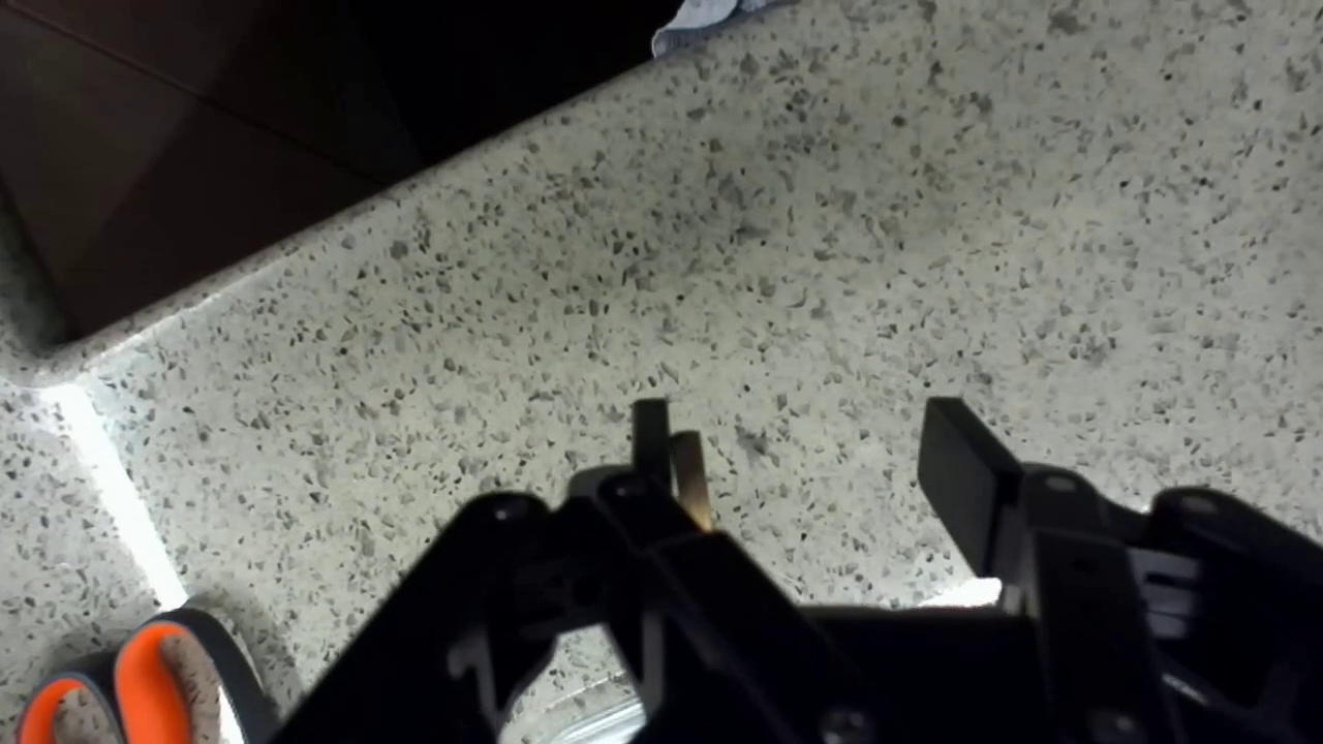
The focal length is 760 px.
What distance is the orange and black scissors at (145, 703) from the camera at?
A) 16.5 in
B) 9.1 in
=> B)
